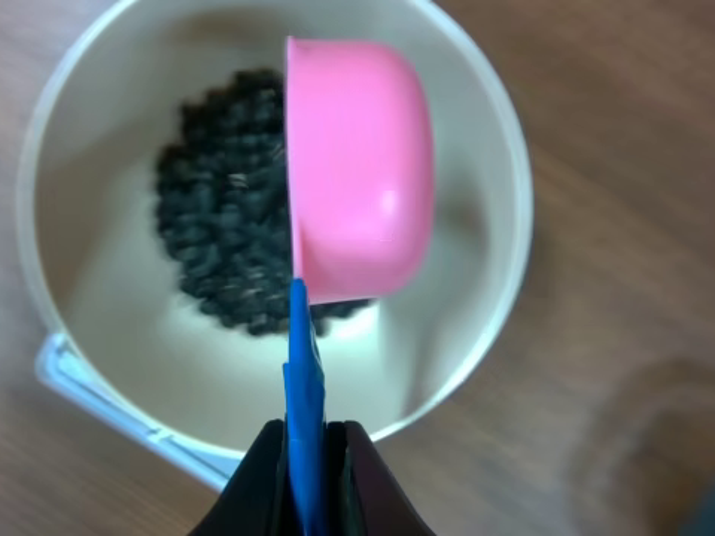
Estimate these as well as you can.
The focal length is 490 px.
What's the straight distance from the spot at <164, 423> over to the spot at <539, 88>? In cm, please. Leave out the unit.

24.1

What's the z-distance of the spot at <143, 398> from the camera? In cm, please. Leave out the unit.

16.5

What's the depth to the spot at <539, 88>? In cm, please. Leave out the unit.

26.1

